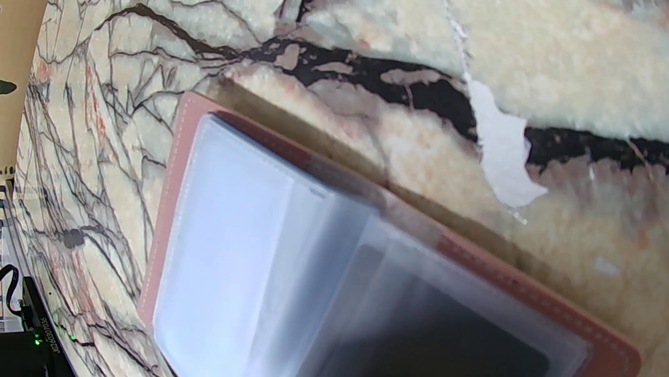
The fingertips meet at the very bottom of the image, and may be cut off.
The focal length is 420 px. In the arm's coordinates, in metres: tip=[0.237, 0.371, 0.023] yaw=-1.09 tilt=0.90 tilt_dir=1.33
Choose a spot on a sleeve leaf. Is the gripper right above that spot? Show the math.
Sleeve leaf: pixel (307, 287)
Where the gripper would land: (323, 354)
Error right in the image ≈ -0.005 m
Error up in the image ≈ 0.018 m
Image right, in the arm's axes = (cos(yaw), sin(yaw)) = (cos(-1.09), sin(-1.09)) = (0.462, -0.887)
Image up, in the arm's axes = (-sin(yaw), cos(yaw)) = (0.887, 0.462)
Move = error right · image right + error up · image up = -0.005 · (0.462, -0.887) + 0.018 · (0.887, 0.462) = (0.014, 0.013) m
New position = tip + move = (0.237, 0.371) + (0.014, 0.013) = (0.251, 0.384) m
Distance to move = √(0.014² + 0.013²) = 0.019 m
Lined up (within 0.02 m)? 0.019 < 0.02, so yes
